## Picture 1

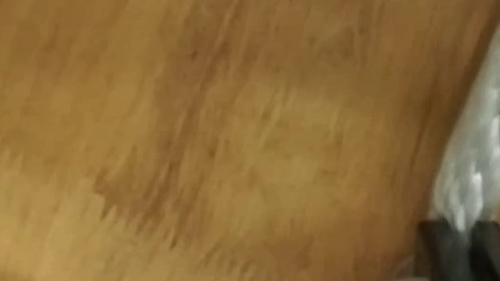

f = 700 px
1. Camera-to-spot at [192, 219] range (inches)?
The spot at [192, 219] sits about 7.1 in away.
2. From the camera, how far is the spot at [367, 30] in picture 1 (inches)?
I'd say 6.6 in.
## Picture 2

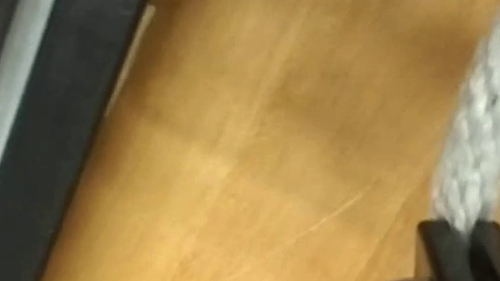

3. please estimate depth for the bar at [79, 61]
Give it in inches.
Looks like 10.1 in.
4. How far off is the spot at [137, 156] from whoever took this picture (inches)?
Approximately 12.7 in.
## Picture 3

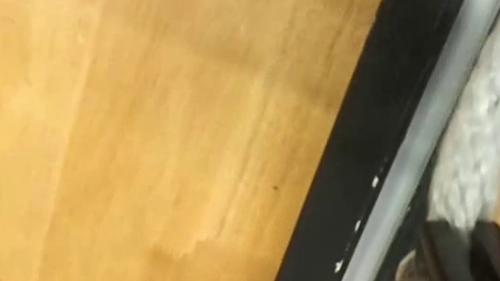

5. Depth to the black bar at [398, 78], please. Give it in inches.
It's roughly 10.2 in from the lens.
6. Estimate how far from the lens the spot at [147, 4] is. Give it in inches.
Approximately 13.1 in.
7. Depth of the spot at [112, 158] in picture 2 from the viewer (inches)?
12.8 in.
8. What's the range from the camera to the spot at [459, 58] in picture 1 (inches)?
Looks like 6.5 in.
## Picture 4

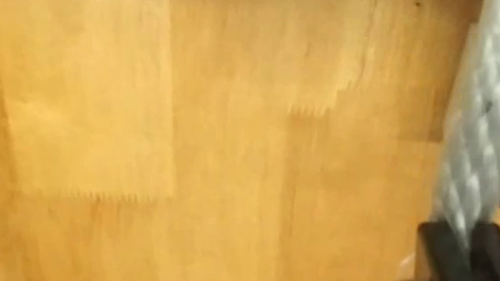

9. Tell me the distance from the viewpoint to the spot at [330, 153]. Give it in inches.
Its depth is about 13.8 in.
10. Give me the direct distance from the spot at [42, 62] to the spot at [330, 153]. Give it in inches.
roughly 5.5 in
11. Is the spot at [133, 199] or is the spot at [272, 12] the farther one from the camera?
The spot at [133, 199] sits farther back.
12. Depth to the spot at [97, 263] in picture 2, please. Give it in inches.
Roughly 13.4 in.
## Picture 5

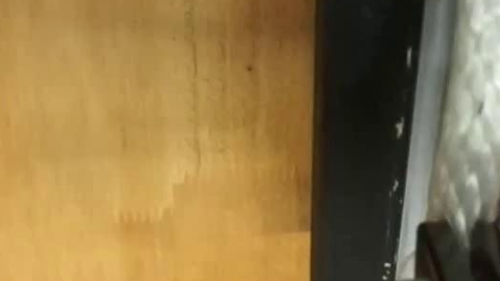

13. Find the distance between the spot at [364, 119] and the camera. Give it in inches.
The depth is 7.7 in.
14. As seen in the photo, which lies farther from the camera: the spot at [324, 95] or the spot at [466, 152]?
The spot at [324, 95] lies farther out.
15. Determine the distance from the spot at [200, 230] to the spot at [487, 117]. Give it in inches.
Around 6.2 in.
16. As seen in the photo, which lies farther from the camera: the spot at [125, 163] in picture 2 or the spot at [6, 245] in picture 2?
The spot at [125, 163] in picture 2.
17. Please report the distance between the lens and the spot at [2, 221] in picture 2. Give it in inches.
10.9 in, roughly.
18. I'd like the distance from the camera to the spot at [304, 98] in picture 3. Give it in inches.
It's about 13.0 in away.
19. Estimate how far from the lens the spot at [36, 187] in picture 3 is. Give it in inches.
15.1 in, roughly.
